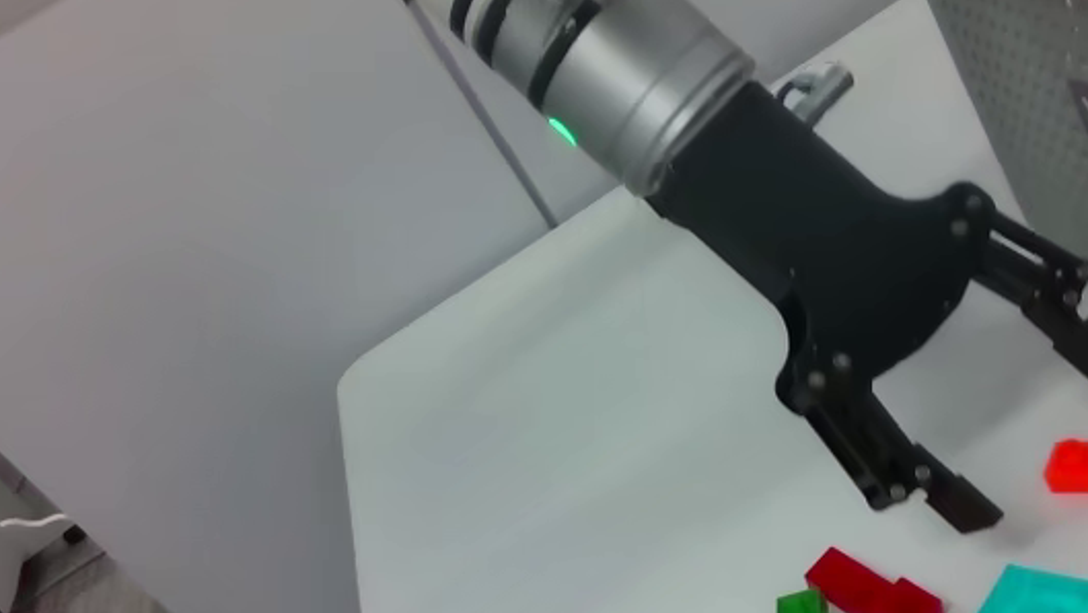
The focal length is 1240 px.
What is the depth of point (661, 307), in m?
0.668
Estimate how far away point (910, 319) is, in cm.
39.3
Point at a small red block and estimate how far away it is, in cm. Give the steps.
Location: (1078, 463)
Edges: (1076, 441), (1076, 492)
Size in pixels = 492 - 441 = 51 px
Physical size ~ 1.7 cm
Depth = focal length * physical size / size in pixels = 1240 * 1.7 / 51 = 41.3 cm
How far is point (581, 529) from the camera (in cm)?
55.7
